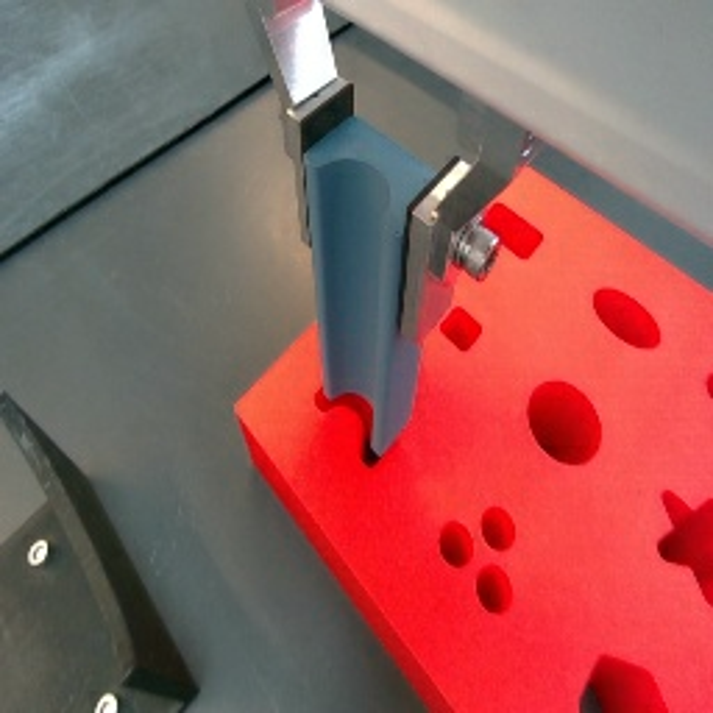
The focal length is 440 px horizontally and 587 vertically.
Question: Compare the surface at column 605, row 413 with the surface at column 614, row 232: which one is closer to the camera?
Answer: the surface at column 605, row 413

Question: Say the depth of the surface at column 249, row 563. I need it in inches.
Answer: 9.2 inches

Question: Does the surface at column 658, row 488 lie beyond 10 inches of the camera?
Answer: nope

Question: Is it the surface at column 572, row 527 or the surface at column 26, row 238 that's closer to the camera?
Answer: the surface at column 572, row 527

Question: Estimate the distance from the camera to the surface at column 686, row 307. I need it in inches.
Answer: 9.5 inches

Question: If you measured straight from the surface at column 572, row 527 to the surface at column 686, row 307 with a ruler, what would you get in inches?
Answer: 5.1 inches

